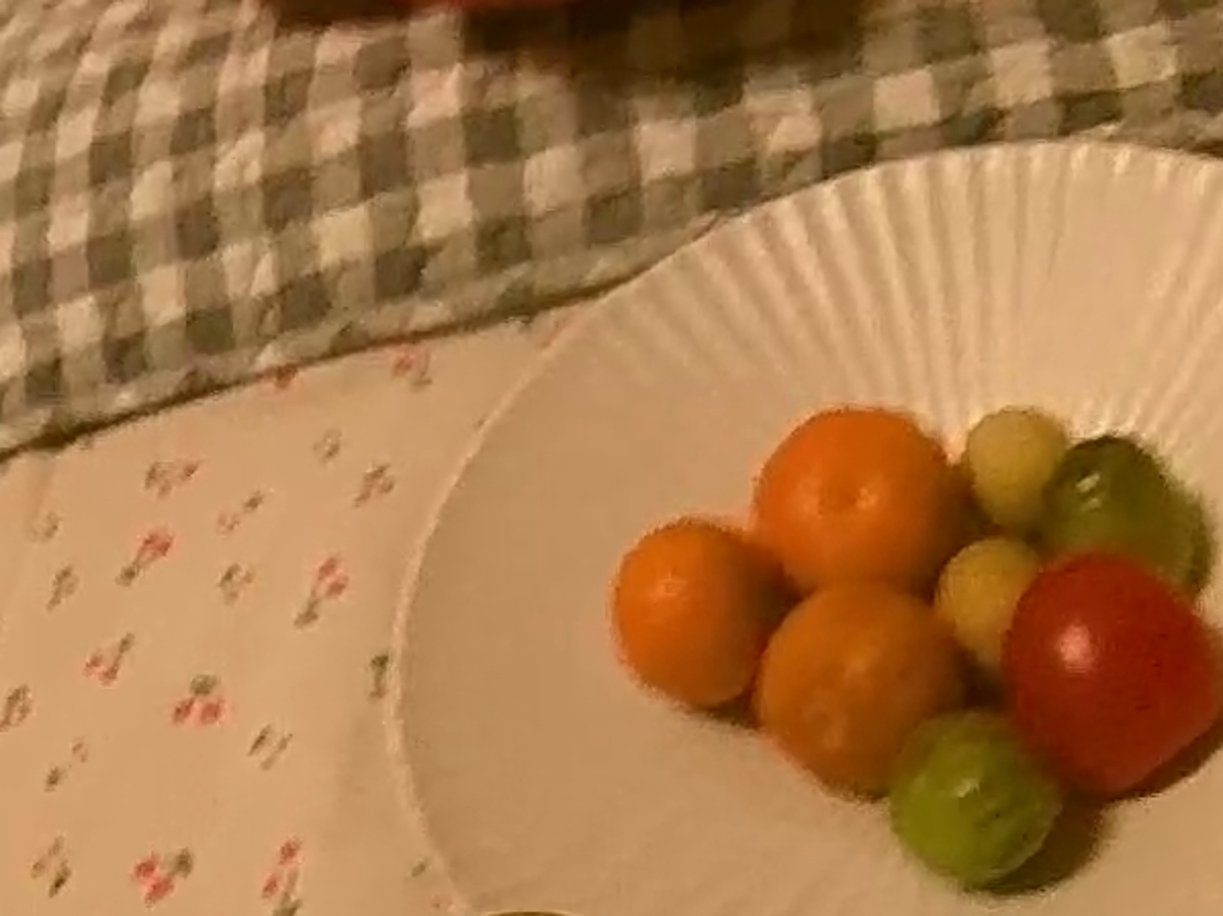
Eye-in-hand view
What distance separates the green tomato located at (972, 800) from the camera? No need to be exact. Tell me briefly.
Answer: Looks like 23 cm.
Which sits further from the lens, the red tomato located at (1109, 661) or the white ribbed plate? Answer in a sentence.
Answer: That would be the white ribbed plate.
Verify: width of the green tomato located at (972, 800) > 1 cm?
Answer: Yes
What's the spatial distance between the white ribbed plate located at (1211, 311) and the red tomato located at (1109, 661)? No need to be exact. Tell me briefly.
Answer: Around 9 cm.
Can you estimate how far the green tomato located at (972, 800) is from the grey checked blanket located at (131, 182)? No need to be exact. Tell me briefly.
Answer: Roughly 33 cm.
